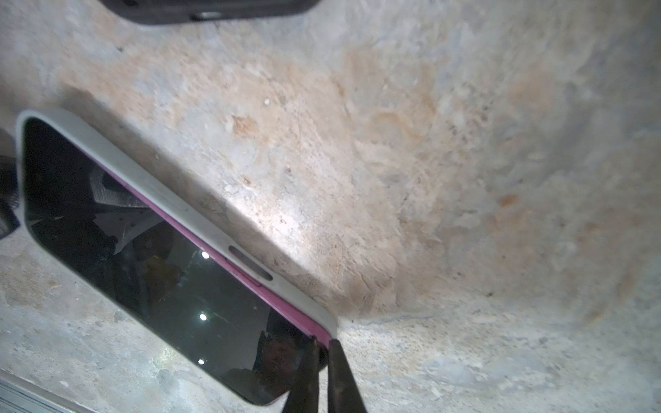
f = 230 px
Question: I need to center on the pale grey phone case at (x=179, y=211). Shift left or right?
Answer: Left, I think.

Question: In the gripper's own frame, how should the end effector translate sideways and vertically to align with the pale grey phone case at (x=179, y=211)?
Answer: Move the gripper 5.2 cm left and 5.1 cm up.

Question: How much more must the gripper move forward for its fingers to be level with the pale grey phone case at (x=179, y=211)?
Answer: Approx. 2.1 cm.

